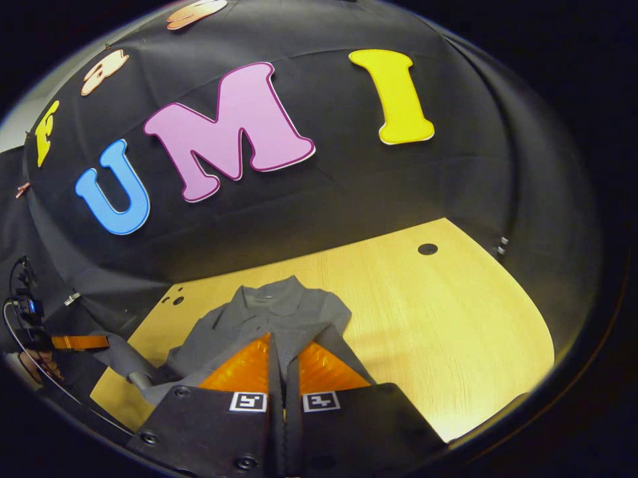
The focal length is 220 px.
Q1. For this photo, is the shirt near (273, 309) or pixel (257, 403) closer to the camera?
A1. Pixel (257, 403)

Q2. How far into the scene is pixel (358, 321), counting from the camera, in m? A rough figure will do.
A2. Approximately 0.39 metres

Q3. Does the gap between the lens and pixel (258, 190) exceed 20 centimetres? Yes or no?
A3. Yes

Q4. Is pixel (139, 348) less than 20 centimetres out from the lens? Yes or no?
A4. No

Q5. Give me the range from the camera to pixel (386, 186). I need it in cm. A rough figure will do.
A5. Approximately 54 centimetres

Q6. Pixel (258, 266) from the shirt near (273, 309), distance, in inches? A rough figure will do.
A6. Approximately 10 inches

